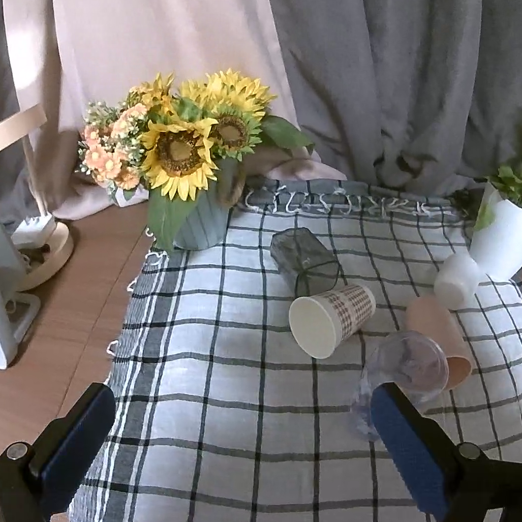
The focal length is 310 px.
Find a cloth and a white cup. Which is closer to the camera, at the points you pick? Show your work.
Cloth: at (233, 468), depth ≈ 27.6 cm
White cup: at (323, 319), depth ≈ 31.8 cm
Depths: 27.6 < 31.8
Closer: cloth
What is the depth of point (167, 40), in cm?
36.8
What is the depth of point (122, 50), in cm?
35.3
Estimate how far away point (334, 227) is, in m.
0.530
